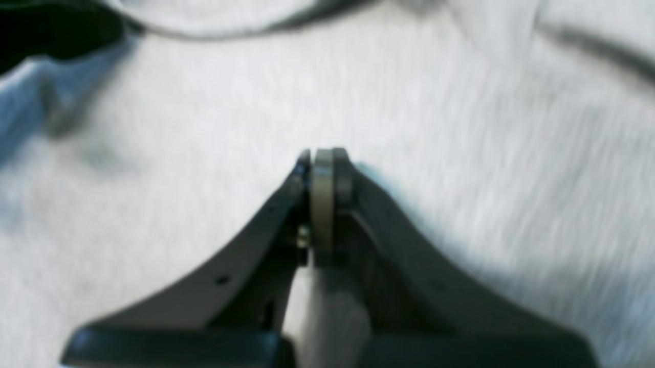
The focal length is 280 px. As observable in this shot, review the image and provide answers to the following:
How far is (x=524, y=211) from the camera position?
0.112m

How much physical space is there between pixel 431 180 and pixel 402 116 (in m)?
0.032

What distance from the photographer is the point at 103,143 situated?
15.5cm

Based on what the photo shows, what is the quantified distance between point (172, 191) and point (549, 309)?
171 millimetres

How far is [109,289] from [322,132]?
0.426ft

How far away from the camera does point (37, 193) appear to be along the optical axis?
0.156 metres

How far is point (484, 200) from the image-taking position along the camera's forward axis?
115 mm

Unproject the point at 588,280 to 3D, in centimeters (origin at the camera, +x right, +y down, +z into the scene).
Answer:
(9.7, 3.6, 10.3)

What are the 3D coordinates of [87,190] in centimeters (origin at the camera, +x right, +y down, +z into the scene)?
(-13.0, 0.3, 15.0)

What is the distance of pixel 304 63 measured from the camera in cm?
14.4

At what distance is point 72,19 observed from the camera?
14.7 cm

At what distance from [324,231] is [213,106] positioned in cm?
9.8

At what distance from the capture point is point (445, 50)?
13.2 cm

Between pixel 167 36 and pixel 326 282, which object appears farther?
pixel 167 36

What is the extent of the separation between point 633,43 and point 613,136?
0.146 feet

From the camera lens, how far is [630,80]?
11.5 centimetres

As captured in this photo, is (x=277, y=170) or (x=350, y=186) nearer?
(x=350, y=186)

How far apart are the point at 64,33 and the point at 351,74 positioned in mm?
156

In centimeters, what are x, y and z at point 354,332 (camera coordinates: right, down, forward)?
(1.0, 6.0, 11.3)

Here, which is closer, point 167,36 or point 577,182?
point 577,182

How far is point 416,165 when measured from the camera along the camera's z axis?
123mm

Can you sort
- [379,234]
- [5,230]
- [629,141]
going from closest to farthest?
[379,234] → [629,141] → [5,230]

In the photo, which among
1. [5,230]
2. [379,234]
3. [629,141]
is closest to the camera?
[379,234]
